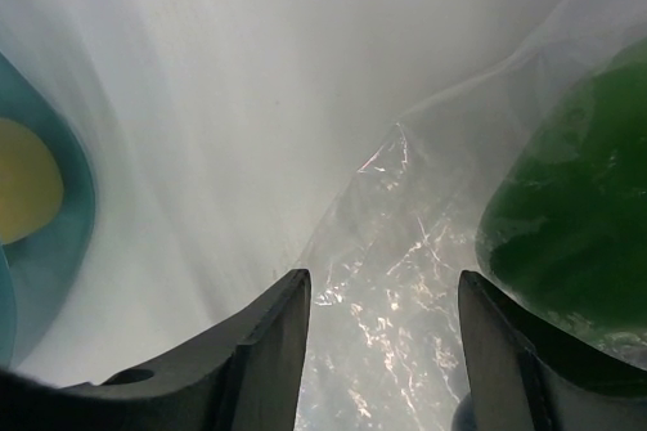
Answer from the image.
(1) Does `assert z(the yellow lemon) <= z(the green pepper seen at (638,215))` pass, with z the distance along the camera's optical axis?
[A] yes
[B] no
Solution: [B]
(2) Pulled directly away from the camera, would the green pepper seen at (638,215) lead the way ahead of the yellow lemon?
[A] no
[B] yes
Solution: [A]
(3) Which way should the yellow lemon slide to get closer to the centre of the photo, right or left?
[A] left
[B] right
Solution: [B]
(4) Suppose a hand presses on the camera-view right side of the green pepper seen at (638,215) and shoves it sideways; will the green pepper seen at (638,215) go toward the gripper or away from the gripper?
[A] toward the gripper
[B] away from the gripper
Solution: [A]
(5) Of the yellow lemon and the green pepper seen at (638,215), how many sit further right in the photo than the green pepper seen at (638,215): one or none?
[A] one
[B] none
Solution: [B]
